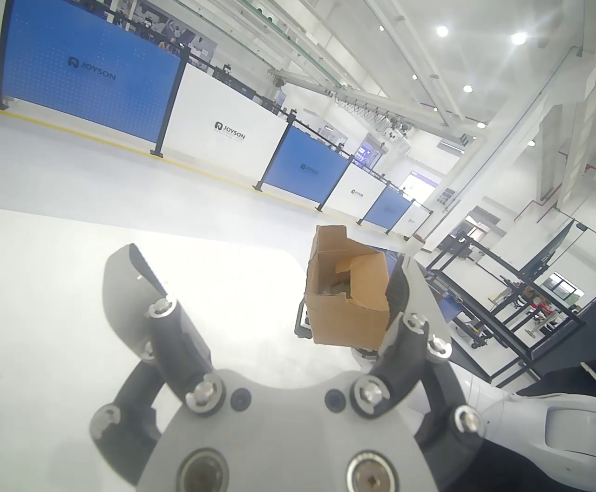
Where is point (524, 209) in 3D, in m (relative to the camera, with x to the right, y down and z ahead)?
(5.713, -0.890, 5.031)

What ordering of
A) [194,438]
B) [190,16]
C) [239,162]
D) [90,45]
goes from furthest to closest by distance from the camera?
[190,16] > [239,162] > [90,45] > [194,438]

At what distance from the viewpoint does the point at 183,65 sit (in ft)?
7.410

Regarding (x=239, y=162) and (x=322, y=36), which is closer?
(x=239, y=162)

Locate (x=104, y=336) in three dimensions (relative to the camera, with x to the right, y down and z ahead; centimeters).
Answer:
(-29.3, 14.3, 33.7)

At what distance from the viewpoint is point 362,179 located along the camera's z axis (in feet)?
14.407

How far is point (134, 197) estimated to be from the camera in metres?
1.848

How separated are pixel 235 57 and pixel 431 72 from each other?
4.196m

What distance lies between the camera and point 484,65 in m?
4.011

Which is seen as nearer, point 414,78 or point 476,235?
point 414,78

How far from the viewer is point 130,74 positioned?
6.951 feet

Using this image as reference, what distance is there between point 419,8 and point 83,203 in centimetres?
587.4

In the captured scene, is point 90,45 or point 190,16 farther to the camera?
point 190,16

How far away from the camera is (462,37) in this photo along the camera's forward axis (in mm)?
3742

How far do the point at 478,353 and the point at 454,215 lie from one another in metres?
3.699

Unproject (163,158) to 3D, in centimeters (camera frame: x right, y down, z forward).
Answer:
(-158.6, -110.1, 273.5)

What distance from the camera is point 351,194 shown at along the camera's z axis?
4504mm

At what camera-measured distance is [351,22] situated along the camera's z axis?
4.379 metres

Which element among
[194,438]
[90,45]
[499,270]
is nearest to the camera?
[194,438]

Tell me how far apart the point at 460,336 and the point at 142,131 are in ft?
16.198

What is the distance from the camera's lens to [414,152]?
6286 millimetres

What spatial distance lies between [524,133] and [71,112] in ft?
24.944

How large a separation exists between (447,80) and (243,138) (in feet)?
16.771
